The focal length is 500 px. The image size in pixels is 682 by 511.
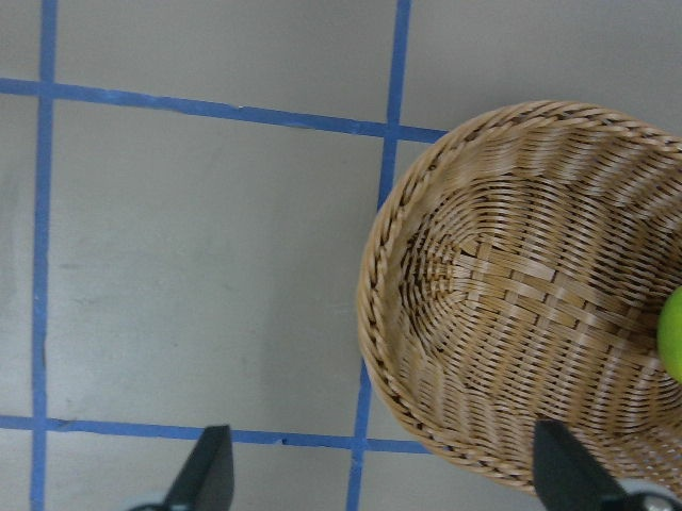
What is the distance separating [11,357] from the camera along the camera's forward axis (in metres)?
0.352

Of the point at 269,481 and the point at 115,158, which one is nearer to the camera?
the point at 115,158

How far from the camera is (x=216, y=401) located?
369 millimetres

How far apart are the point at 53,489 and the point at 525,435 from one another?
1.151ft

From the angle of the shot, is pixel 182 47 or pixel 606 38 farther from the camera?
pixel 606 38

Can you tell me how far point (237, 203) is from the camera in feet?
1.146

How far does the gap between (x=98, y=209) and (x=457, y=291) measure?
258 millimetres

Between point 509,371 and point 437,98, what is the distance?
20.6 centimetres

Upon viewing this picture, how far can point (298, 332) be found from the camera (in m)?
0.367

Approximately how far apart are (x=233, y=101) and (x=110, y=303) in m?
0.168

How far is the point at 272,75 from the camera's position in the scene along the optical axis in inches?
13.34

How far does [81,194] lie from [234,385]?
174mm

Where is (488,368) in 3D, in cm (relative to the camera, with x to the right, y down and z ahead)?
(10.8, 8.2, 36.5)

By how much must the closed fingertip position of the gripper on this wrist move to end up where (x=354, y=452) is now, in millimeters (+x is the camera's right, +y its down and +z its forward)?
(-3, 94, 224)

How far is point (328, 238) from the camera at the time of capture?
35.8cm

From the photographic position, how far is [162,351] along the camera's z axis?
14.20 inches

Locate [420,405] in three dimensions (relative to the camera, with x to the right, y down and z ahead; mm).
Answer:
(50, 95, 319)

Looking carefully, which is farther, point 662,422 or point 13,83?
point 662,422

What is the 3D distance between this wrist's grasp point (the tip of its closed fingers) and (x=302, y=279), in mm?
209

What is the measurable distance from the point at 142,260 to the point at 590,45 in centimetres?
35.5

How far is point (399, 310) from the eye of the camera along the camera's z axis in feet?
1.153

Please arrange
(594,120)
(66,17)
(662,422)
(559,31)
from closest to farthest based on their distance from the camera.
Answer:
(594,120) < (66,17) < (559,31) < (662,422)

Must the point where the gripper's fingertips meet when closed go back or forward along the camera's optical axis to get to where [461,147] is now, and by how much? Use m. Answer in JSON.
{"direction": "forward", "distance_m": 0.127}

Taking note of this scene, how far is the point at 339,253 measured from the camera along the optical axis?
360 mm

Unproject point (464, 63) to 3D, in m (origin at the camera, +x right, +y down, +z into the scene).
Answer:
(0.086, -0.137, 0.348)

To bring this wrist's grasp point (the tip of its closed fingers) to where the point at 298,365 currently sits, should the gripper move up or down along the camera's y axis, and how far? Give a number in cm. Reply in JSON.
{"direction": "down", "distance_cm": 2.3}

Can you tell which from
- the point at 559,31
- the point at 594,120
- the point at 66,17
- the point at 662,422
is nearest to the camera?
the point at 594,120
